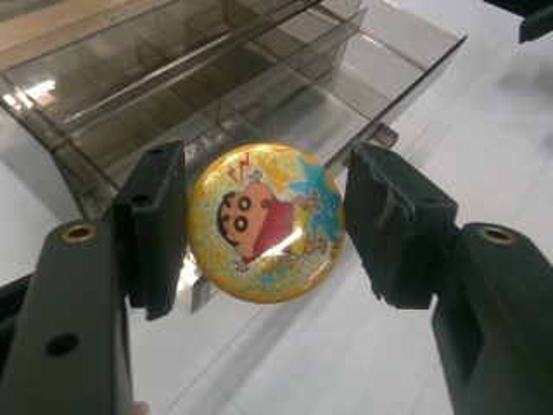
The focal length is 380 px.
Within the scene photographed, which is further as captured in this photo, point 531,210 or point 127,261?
point 531,210

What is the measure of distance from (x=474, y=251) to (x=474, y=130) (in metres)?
0.31

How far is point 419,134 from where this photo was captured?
1.082 ft

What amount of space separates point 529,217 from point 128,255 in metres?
0.31

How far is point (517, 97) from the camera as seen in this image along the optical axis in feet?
1.26

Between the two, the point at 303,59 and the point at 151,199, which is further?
the point at 303,59

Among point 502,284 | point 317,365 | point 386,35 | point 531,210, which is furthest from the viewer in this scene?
point 531,210

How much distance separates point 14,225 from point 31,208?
15 millimetres

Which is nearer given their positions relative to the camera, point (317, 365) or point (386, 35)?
point (317, 365)

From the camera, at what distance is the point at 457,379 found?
74mm

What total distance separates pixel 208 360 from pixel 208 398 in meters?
0.02

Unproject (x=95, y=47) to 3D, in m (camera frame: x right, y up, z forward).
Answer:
(-0.095, 0.084, 0.187)

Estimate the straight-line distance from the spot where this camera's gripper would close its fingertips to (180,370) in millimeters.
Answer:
131

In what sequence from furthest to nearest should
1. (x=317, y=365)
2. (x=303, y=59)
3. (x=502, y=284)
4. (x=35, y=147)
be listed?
(x=303, y=59)
(x=317, y=365)
(x=35, y=147)
(x=502, y=284)

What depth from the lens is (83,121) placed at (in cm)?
14.4

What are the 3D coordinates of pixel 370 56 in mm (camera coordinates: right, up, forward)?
(68, 111, 282)

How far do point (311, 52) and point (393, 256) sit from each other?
0.19 meters

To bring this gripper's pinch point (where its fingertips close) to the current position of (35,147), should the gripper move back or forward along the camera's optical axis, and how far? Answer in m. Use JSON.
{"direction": "forward", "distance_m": 0.038}

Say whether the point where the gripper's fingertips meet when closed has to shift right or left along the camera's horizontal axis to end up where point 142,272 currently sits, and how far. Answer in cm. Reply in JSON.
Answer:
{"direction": "left", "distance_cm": 2.4}

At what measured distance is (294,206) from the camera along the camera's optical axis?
9.5 centimetres

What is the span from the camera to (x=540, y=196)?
30.9cm

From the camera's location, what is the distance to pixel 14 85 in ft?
0.49

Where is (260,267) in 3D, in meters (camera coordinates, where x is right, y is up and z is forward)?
(-0.004, -0.015, 0.093)

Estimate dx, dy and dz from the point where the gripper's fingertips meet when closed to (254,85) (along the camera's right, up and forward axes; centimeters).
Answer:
(-0.7, 6.4, 10.2)

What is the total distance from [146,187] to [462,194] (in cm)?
27.2

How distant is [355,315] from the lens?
0.23m

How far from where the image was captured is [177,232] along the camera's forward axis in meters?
0.09
